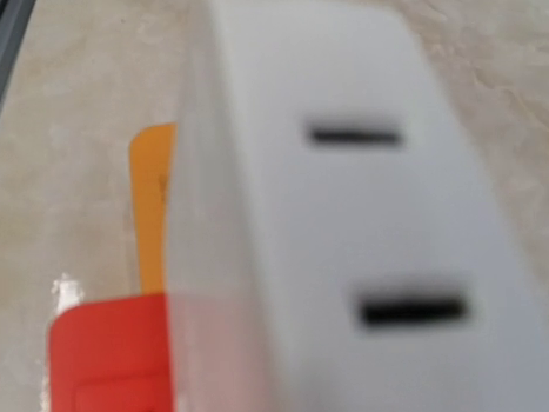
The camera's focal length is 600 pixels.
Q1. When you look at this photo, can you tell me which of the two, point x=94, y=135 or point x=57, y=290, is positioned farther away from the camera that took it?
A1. Point x=94, y=135.

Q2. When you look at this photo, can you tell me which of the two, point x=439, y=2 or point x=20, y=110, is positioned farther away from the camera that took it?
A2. Point x=439, y=2.

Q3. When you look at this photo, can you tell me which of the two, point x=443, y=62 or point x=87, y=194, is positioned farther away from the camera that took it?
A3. Point x=443, y=62.

